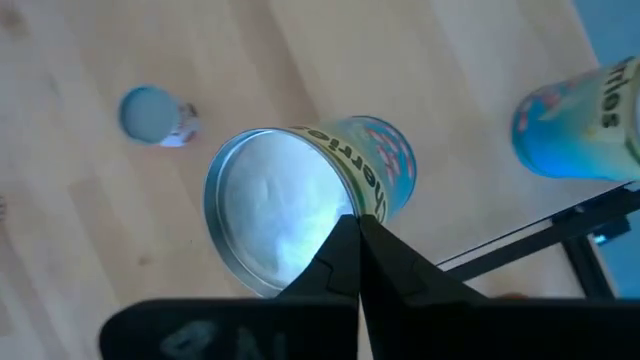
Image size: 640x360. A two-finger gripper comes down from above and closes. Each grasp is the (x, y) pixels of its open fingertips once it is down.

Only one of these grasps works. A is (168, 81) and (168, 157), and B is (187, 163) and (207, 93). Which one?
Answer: A

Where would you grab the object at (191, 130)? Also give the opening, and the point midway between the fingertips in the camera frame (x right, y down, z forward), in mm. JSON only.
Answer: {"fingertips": [[155, 155], [172, 84]], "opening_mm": 84, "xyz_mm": [-178, -67, 369]}

